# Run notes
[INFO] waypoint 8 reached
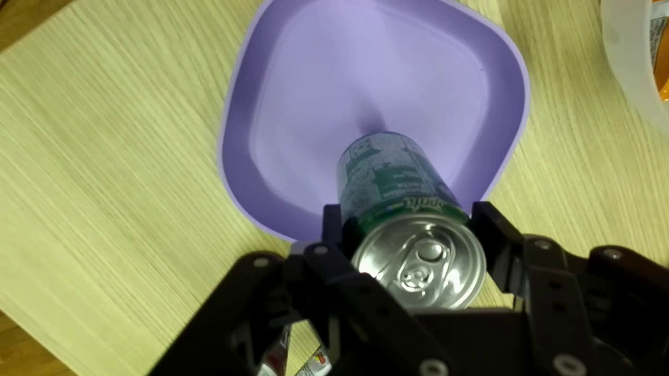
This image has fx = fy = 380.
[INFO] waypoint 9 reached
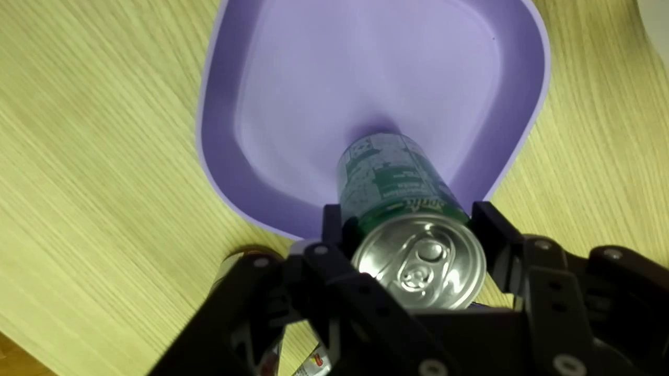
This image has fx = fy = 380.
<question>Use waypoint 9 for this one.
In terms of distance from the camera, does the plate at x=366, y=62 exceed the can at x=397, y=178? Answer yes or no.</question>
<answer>Yes</answer>
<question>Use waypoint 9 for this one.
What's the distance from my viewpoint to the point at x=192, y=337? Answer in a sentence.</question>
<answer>I'd estimate 0.086 metres.</answer>
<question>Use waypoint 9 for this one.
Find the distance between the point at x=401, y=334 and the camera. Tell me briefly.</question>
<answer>Estimated at 0.077 metres.</answer>
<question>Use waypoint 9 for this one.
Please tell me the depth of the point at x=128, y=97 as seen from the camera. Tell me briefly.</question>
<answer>About 0.242 metres.</answer>
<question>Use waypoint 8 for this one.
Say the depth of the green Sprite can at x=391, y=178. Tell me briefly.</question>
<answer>0.166 metres or so.</answer>
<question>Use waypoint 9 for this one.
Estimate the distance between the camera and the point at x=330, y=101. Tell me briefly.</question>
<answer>0.243 metres, roughly.</answer>
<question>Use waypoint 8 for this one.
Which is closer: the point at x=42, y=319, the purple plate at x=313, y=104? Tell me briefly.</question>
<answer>Looks like the purple plate at x=313, y=104.</answer>
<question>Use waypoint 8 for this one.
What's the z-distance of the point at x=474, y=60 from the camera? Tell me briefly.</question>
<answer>Approximately 0.253 metres.</answer>
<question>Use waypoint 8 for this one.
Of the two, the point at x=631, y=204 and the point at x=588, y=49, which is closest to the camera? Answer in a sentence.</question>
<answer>The point at x=588, y=49 is closer to the camera.</answer>
